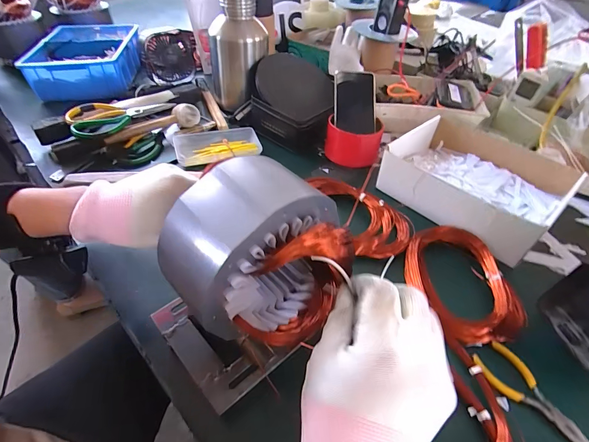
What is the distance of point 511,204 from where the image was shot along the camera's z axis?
488 millimetres

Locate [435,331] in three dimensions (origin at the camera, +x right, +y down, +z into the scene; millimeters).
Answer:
(88, 69, 200)

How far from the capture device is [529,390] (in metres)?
0.33

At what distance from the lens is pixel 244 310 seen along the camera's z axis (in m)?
0.27

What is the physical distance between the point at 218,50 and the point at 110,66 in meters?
0.26

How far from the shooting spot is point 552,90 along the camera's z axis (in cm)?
67.5

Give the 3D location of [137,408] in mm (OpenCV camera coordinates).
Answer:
(-250, 301, 505)

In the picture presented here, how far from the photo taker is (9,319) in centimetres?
125.1

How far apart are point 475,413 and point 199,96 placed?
761mm

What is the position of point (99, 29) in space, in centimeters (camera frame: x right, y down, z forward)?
(-55.1, -53.8, 93.0)

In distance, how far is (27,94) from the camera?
2.629 feet

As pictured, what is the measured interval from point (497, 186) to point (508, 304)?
200mm

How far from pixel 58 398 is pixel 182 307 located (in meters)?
0.31

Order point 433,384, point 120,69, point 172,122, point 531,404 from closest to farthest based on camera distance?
point 433,384 → point 531,404 → point 172,122 → point 120,69

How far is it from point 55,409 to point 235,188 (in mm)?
483

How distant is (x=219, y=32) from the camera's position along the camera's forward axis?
66.3cm

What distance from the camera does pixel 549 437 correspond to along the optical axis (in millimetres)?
305

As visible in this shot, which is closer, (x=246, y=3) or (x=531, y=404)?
(x=531, y=404)

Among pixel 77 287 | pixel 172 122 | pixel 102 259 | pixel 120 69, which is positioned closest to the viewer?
pixel 102 259

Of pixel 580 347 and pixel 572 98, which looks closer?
pixel 580 347

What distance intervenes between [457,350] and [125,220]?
1.209 ft

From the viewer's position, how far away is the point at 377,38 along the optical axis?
2.501 feet

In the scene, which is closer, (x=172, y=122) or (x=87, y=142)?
(x=87, y=142)
